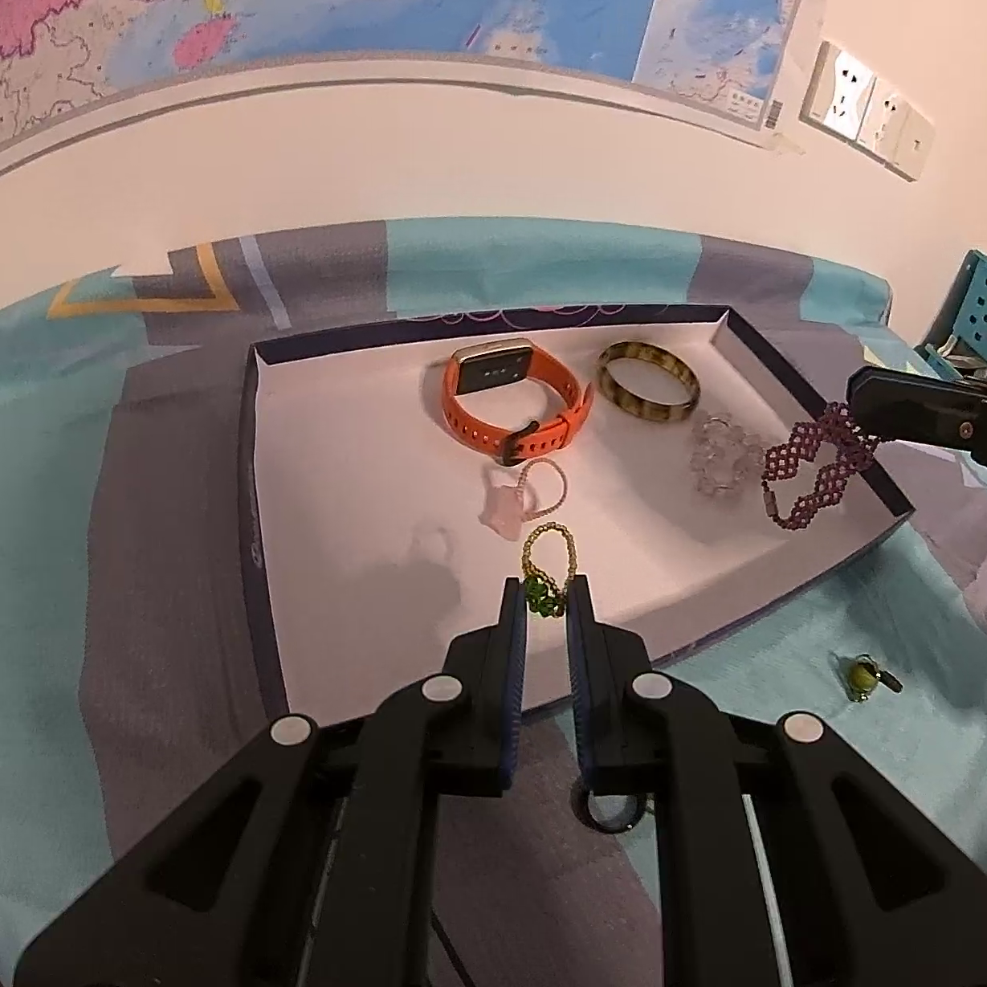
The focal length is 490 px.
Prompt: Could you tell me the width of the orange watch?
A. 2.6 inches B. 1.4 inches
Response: A.

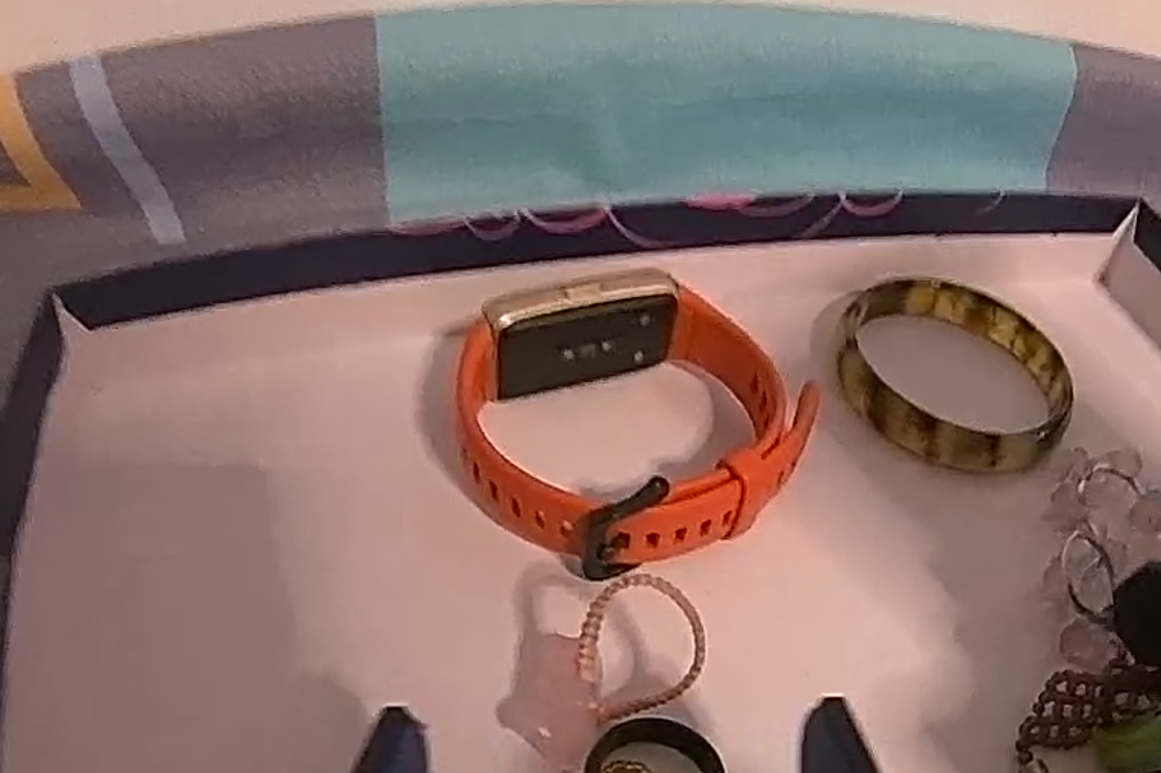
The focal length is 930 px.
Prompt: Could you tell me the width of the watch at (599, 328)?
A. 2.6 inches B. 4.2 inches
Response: A.

